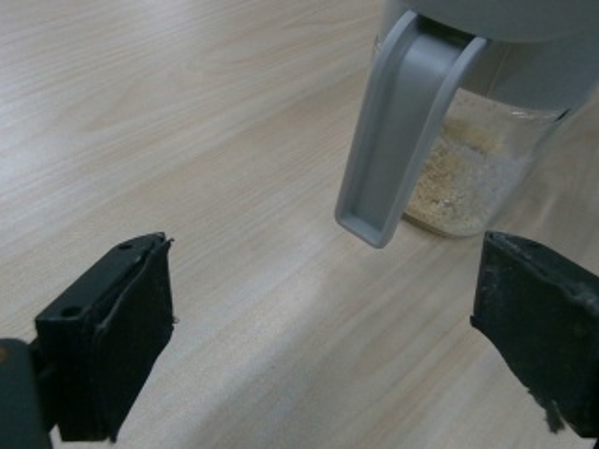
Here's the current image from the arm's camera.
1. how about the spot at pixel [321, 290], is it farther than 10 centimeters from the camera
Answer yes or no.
yes
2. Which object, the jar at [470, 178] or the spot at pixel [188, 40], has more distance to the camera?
the spot at pixel [188, 40]
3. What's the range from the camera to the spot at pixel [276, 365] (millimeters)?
138 millimeters
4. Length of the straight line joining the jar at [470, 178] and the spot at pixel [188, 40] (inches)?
8 inches
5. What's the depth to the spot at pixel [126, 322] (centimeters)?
7 centimeters
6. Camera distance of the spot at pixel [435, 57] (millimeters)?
106 millimeters
